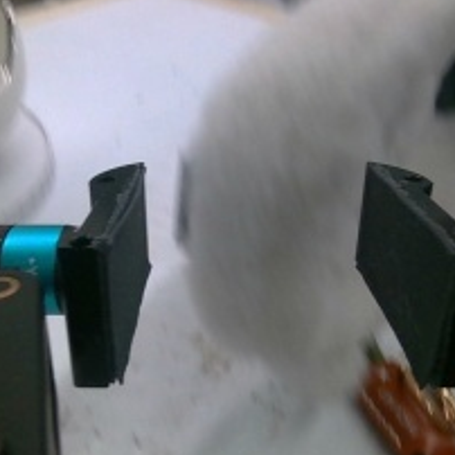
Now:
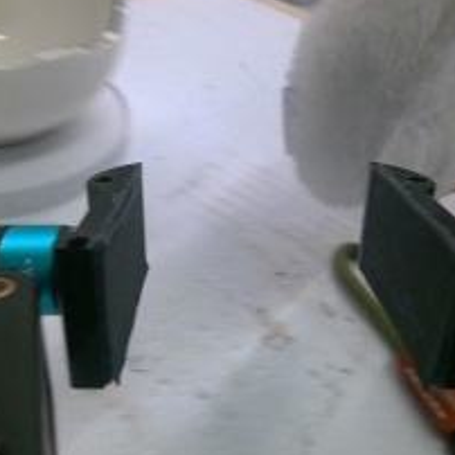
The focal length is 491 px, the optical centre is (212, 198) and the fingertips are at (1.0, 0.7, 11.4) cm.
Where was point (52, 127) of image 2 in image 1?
out of view
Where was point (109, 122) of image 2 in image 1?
[30, 154]
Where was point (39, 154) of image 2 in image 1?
out of view
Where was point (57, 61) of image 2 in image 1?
out of view
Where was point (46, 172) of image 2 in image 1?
out of view
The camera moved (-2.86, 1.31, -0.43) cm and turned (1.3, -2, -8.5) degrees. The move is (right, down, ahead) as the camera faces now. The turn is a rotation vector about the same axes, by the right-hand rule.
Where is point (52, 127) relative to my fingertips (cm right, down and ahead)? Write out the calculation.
Match in image 1: out of view, so can't triangulate
Estimated depth ≈ 24.1 cm
Right of the camera = (x − centre x) × depth ÷ focal length = (52 − 212) × 24.1 ÷ 491 = -7.9 cm
Down from the camera = (y − centre y) × depth ÷ focal length = (127 − 198) × 24.1 ÷ 491 = -3.5 cm
From the fingertips = (right, down, depth) − fingertips = (-7.9, -3.5, 24.1) − (1.0, 0.7, 11.4) = (-8.9, -4.2, 12.7) cm
Between the fingers? no
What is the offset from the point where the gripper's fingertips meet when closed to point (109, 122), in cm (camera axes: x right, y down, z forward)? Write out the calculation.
Match in image 1: (30, 154)
Lens distortion: small
Corrected for the turn = (30, 154) rotated by (-1.3, 2, 8.5) degrees = (57, 141)
Parallax in x = 57 − 109 = -52 px
Pixels from centre = 57 − 212 = -155 px
Depth = (focal length × move right − pixels from centre × move ahead) ÷ parallax = (491 × (-2.86) − (-155) × (-0.43)) ÷ (-52) = (-1404.26 − 66.65) ÷ (-52) = -1470.91 ÷ (-52) = 28.3 cm
Right of the camera = (x − centre x) × depth ÷ focal length = (109 − 212) × 28.3 ÷ 491 = -5.9 cm
Down from the camera = (y − centre y) × depth ÷ focal length = (122 − 198) × 28.3 ÷ 491 = -4.4 cm
From the fingertips = (right, down, depth) − fingertips = (-5.9, -4.4, 28.3) − (1.0, 0.7, 11.4) = (-6.9, -5.1, 16.9) cm
Between the fingers? no
